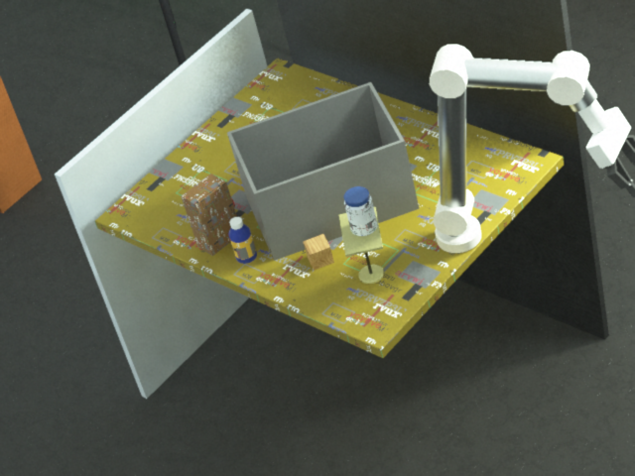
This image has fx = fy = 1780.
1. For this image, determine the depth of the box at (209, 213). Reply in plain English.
The box at (209, 213) sits about 4.3 meters away.
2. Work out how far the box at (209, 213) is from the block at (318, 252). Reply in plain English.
The distance is about 0.3 meters.
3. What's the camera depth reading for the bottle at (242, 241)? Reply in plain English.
Looks like 4.3 meters.
